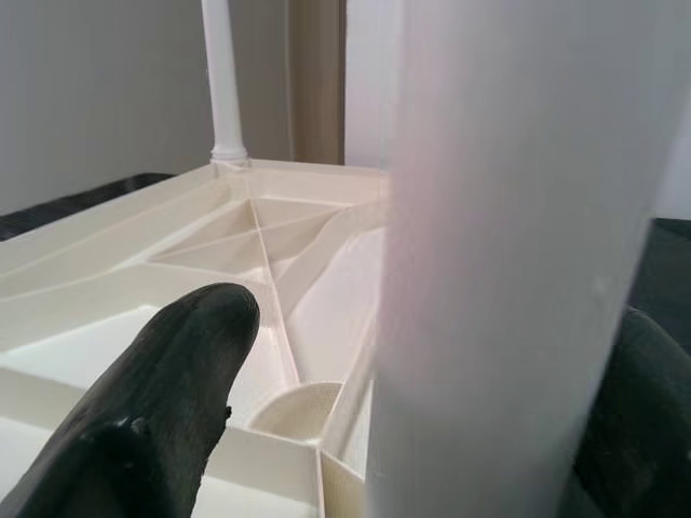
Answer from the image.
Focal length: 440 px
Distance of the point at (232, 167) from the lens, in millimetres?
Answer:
498 mm.
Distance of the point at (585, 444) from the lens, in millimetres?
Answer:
67 mm.
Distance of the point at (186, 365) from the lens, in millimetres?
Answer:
67 mm.
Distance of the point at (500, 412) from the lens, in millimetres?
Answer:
60 mm.
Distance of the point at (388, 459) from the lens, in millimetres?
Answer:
73 mm.
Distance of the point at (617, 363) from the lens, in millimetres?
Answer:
64 mm.
